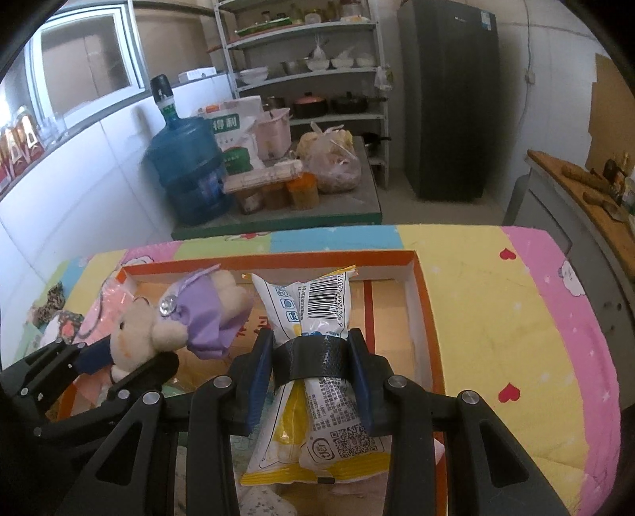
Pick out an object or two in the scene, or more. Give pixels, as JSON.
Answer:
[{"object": "black band", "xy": [313, 357]}]

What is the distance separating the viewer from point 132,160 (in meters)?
0.62

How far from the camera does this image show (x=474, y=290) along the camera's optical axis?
174mm

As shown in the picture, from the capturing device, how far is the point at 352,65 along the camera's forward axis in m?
1.14

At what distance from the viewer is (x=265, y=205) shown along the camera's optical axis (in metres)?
0.83

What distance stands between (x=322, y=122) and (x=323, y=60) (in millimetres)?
473

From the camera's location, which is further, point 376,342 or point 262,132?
point 262,132

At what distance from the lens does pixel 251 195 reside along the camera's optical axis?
2.615 ft

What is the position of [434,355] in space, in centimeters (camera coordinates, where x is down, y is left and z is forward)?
(4.7, -6.9, 12.1)

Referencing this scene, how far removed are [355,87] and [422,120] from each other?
1.996ft

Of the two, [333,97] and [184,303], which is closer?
[184,303]

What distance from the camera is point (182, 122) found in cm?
64.4

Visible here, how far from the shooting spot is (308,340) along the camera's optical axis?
0.334ft

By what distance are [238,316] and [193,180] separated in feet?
2.59

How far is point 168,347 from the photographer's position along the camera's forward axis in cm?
11.8

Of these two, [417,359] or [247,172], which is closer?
[417,359]

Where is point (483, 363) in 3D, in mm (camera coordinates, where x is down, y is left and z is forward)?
(65, -120, 132)

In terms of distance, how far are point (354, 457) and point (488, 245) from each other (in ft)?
0.76
